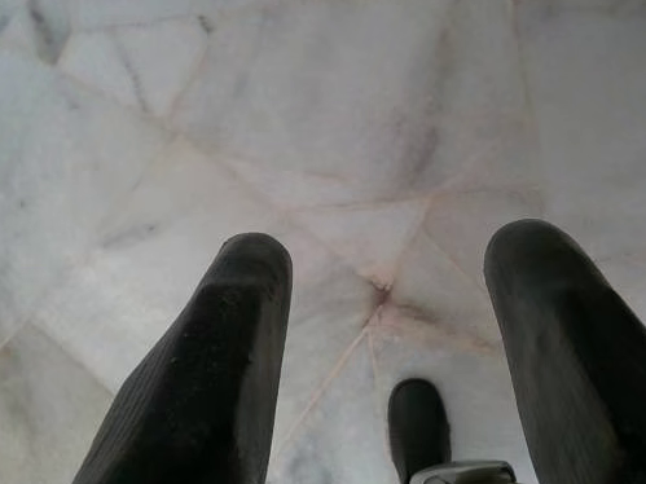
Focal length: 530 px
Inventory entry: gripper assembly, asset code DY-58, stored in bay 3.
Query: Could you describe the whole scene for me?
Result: The camera looks down at a whitish-grey stone floor crossed by thin lines and brownish-pink veins. Two large dark fingers with rounded tips come in from the lower left and lower right, and a smaller dark one sits between them near the bottom edge. No separate object is lying on the visible floor.
Query: What is the distance between the camera and the surface at column 258, row 119? No need to be exact.
Result: Approximately 71 cm.
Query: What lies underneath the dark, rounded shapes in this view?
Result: A pale, veined stone floor lies beneath them.
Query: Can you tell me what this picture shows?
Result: It shows dark, round-tipped gripper fingers reaching into view above a pale marble-like floor with pinkish and grey veins.
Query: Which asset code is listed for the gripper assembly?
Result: The listed asset code is DY-58.
